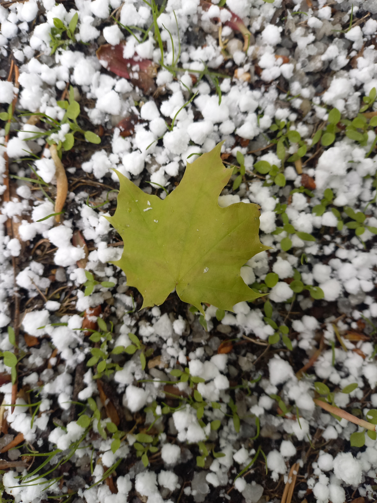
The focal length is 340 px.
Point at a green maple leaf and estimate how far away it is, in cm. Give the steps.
Location: (187, 238)
Edge pixels: (119, 190), (260, 296)
Span in the image = sqrt((260 - 119)^2 + (296 - 190)^2) = 176 px
Physical span: about 6.1 cm
Depth = focal length * physical span / span in the image = 340 * 6.1 / 176 = 11.8 cm
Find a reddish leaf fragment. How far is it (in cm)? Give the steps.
Location: (128, 66)
Edge pixels: (99, 48), (155, 85)
Span in the image = sqrt((155 - 99)^2 + (85 - 48)^2) = 67 px
Physical span: about 2.7 cm
Depth = focal length * physical span / span in the image = 340 * 2.7 / 67 = 13.7 cm
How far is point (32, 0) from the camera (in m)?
0.133
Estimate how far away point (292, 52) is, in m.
0.139
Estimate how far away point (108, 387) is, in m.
0.135
